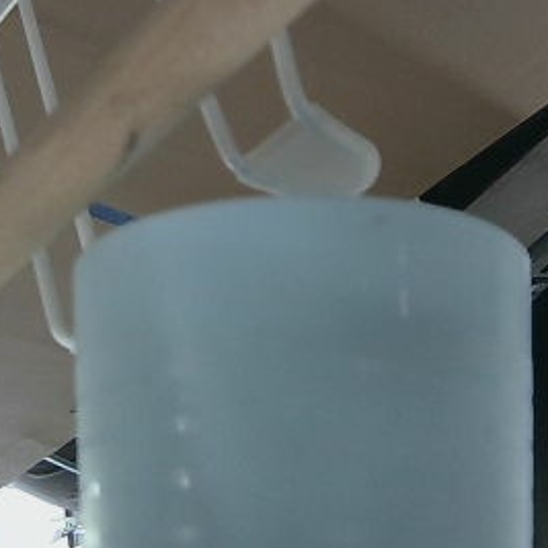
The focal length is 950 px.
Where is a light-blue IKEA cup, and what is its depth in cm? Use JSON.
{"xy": [306, 368], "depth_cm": 10.3}
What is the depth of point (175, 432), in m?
0.106
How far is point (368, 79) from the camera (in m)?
0.401
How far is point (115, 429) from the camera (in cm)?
11.3
